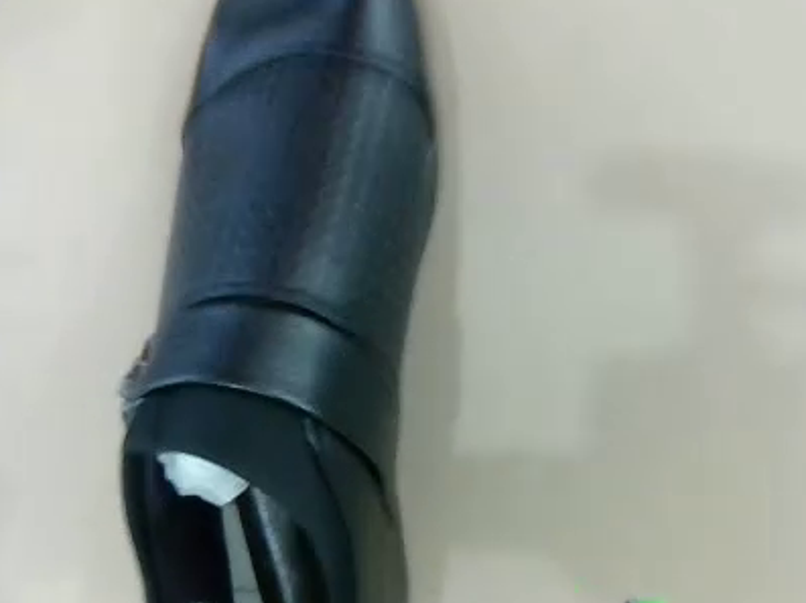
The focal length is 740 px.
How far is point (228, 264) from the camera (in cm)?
17.7
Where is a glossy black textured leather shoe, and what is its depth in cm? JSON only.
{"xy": [260, 392], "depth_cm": 16.4}
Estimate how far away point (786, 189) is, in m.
0.204
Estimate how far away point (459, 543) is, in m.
0.260
